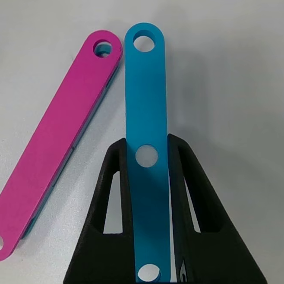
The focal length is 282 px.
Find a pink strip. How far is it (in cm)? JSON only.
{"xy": [50, 147], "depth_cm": 14.1}
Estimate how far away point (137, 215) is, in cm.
12.7
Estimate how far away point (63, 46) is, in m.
0.153
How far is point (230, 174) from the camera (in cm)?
14.6
